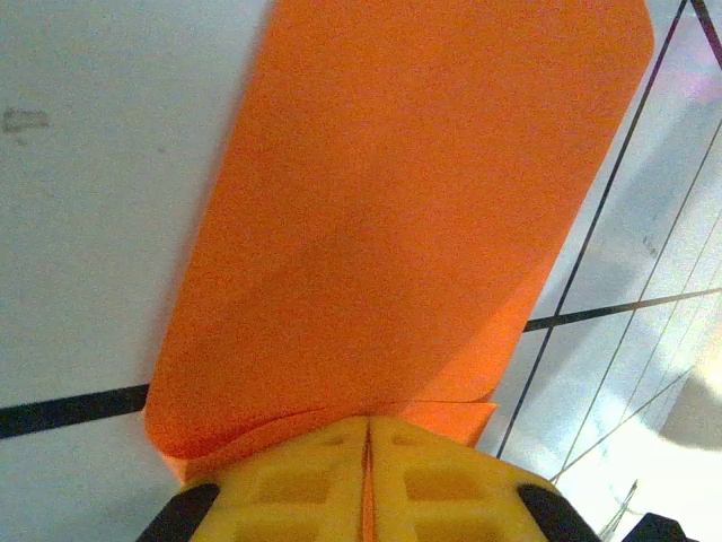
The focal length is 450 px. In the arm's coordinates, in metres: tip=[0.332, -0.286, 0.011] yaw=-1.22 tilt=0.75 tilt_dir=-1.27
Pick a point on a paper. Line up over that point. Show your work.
Paper: at (395, 226)
Where the gripper would land: (365, 436)
Offset right in the image ≈ 0.005 m
Offset up in the image ≈ 0.046 m
Image right, in the arm's axes = (cos(yaw), sin(yaw)) = (cos(-1.22), sin(-1.22)) = (0.344, -0.939)
Image up, in the arm's axes = (-sin(yaw), cos(yaw)) = (0.939, 0.344)
Move = offset right × image right + offset up × image up = 0.005 × (0.344, -0.939) + 0.046 × (0.939, 0.344) = (0.045, 0.011) m
Target = tip + move = (0.332, -0.286) + (0.045, 0.011) = (0.377, -0.275) m
Length of the move = √(0.045² + 0.011²) = 0.046 m
Lined up before moving (within 0.02 m)? 0.046 ≥ 0.02, so no
